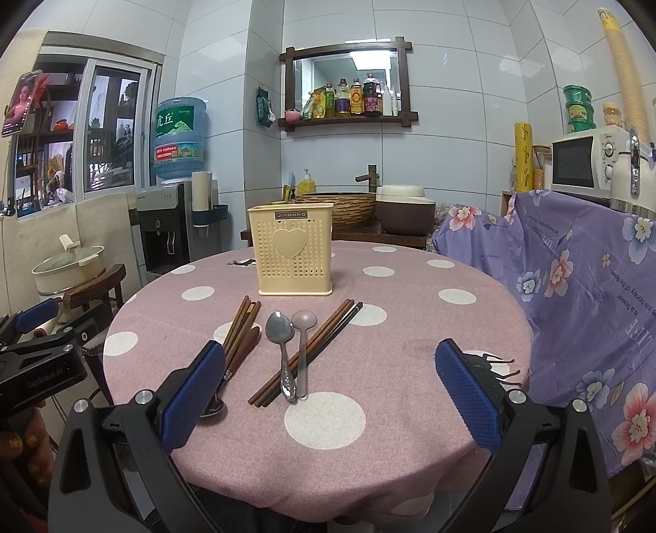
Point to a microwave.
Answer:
[588,163]

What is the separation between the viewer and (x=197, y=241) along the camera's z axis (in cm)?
106.3

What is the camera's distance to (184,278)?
0.548m

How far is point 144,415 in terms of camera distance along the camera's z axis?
52mm

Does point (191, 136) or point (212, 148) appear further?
point (212, 148)

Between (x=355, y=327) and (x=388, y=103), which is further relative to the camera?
(x=388, y=103)

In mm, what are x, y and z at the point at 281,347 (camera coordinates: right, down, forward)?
(-56, 98, 303)

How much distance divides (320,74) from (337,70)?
3.89 inches

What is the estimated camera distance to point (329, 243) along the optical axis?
43.2 centimetres

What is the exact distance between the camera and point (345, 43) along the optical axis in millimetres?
1111

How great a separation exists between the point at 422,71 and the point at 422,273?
1.253 meters

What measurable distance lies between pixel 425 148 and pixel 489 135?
395 millimetres

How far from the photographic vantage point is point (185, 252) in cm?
100.7

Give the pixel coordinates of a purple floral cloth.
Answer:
(584, 299)

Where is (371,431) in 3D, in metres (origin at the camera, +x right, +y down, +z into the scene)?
(0.036, 0.138, 0.185)

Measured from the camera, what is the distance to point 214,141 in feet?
3.585

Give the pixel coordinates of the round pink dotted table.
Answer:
(371, 456)

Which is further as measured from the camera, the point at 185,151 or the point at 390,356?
the point at 185,151

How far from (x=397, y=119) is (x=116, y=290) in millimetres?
1415

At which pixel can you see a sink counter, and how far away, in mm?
(342,214), 1039 mm

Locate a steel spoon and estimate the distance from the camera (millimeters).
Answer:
(281, 339), 316 millimeters

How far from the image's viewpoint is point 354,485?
135mm

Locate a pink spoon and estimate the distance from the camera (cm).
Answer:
[303, 342], 30.8 cm
